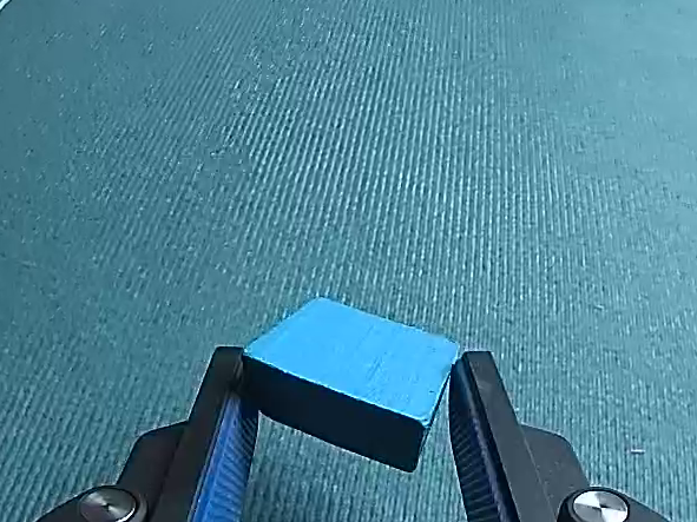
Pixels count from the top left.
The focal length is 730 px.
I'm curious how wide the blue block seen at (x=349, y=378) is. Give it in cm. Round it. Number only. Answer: 3
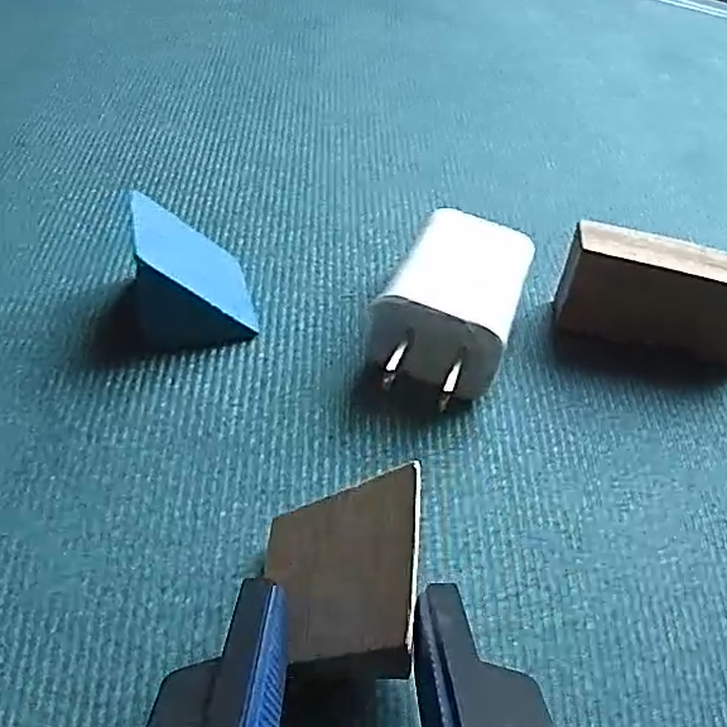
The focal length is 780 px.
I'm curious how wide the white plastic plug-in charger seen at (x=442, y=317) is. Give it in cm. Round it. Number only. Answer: 3
